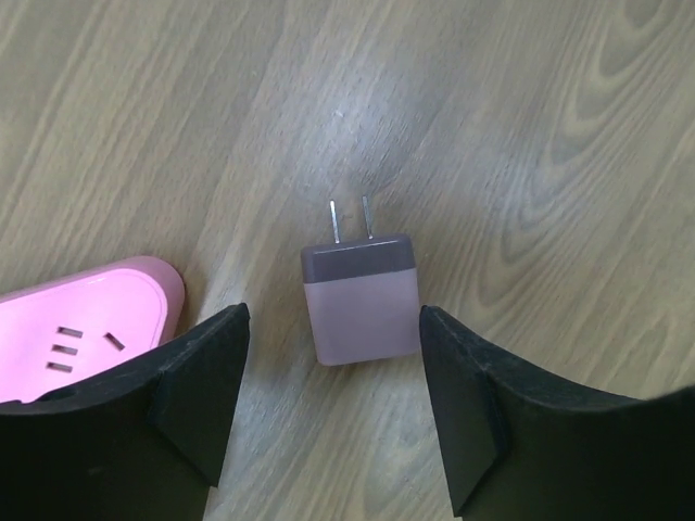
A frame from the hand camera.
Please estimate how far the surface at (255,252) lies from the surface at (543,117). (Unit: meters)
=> Just about 0.133m.
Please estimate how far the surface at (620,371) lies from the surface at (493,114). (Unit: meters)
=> Just about 0.125m.
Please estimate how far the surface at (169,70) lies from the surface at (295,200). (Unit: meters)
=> Just about 0.073m.
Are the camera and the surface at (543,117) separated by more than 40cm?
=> no
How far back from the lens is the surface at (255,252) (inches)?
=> 6.9in, roughly.
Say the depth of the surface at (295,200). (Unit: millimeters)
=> Close to 176mm.
